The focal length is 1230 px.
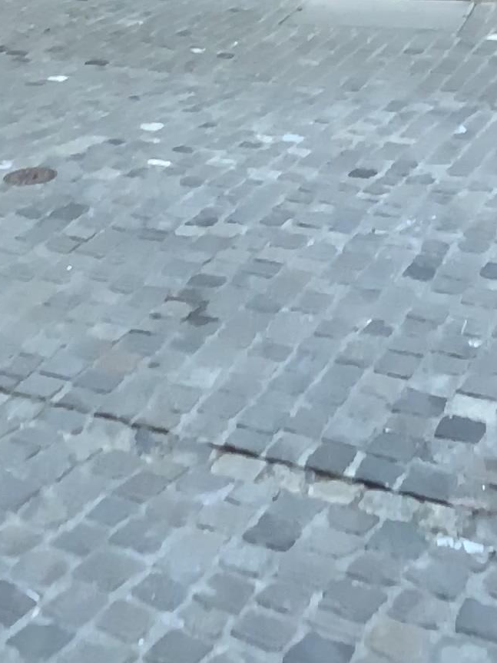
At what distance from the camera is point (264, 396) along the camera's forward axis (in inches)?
108

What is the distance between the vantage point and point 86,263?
339cm

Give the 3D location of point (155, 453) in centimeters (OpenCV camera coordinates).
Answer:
(-19, 25, 254)

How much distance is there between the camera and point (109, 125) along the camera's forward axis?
178 inches

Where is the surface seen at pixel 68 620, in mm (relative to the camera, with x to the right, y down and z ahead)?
(-292, 468, 2033)

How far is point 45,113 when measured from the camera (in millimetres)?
4637

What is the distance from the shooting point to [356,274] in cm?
331

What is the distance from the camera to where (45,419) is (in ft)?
8.74

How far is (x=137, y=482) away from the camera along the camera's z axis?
2437 millimetres

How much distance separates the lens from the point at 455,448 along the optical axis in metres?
2.55

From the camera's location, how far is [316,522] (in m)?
2.30

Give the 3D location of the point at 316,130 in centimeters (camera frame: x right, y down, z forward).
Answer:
(25, -74, 448)
